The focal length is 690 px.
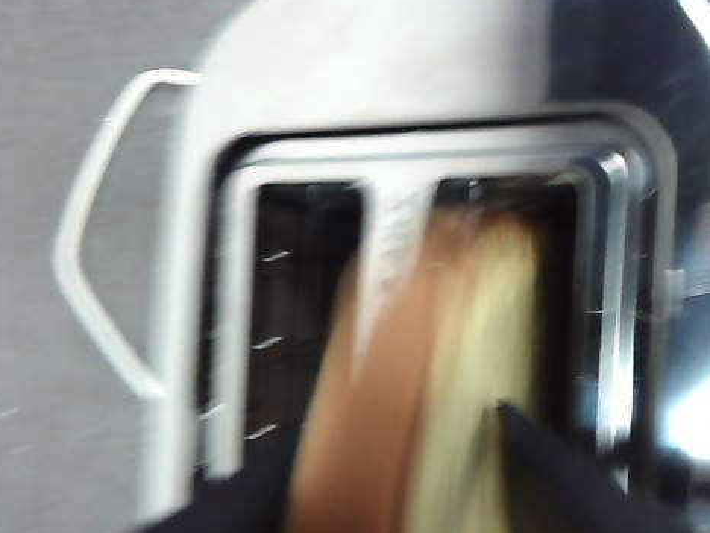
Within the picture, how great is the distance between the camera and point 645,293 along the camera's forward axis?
138mm

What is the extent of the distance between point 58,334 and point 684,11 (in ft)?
1.54

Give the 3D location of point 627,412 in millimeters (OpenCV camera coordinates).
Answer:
(57, 30, 139)

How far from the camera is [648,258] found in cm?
13.9

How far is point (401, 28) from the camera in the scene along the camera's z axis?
171 millimetres

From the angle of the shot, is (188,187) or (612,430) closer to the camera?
(612,430)

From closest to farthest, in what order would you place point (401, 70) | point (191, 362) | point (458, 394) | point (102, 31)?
point (458, 394) → point (401, 70) → point (191, 362) → point (102, 31)

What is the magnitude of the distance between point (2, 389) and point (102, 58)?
9.96 inches

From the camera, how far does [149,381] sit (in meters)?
0.46

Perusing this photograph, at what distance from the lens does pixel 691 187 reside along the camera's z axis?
13.5 centimetres

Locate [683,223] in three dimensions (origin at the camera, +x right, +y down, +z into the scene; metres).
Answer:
(0.067, -0.009, 0.136)

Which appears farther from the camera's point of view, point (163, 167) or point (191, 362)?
point (163, 167)

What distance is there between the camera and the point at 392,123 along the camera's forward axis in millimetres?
170

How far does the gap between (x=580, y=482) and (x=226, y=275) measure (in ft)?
0.42

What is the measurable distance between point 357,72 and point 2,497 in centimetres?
49.4

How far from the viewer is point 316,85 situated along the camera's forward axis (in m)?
0.18

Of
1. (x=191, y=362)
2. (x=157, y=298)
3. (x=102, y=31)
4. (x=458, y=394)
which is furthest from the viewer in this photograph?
(x=102, y=31)

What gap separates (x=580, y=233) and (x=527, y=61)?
0.04m

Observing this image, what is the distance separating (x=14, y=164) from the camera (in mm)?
533

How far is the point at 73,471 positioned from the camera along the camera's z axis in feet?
1.62

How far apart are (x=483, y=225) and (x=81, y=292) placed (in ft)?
1.35

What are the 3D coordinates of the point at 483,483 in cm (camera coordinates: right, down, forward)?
(2.2, 3.7, 11.4)
